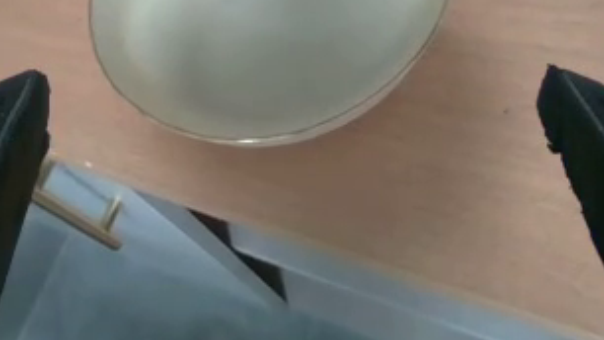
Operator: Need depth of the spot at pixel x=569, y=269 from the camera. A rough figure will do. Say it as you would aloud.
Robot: Eight inches.
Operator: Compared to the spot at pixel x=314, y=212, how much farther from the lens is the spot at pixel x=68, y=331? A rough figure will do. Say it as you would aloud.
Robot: Thirty-two inches.
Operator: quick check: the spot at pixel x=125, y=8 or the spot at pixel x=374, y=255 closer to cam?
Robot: The spot at pixel x=374, y=255.
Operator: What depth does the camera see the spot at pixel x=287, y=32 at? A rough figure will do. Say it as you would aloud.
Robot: Ten inches.
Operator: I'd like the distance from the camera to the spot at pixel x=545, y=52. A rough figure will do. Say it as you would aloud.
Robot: Nine inches.
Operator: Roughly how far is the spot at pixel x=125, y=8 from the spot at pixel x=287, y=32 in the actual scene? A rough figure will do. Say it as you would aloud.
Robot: Three inches.
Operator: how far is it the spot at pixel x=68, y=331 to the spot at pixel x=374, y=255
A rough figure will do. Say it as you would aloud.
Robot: Thirty-seven inches.
